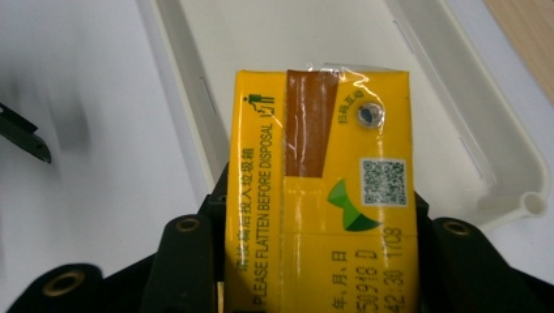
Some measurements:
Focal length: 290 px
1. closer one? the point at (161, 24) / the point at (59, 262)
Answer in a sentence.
When the point at (161, 24) and the point at (59, 262) are compared by distance to the camera, the closer is the point at (59, 262).
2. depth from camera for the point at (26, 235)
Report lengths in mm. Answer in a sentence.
The point at (26, 235) appears at a camera distance of 192 mm.
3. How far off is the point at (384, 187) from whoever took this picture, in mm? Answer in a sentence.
The depth of the point at (384, 187) is 70 mm.
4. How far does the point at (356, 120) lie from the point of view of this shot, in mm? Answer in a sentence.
The distance from the camera to the point at (356, 120) comes out to 72 mm.
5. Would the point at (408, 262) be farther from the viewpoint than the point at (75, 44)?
no
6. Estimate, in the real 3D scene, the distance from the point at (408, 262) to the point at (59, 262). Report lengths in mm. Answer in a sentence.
From the point at (408, 262) to the point at (59, 262) it is 220 mm.
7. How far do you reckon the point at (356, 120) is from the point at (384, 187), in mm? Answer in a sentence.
The estimated distance from the point at (384, 187) to the point at (356, 120) is 18 mm.
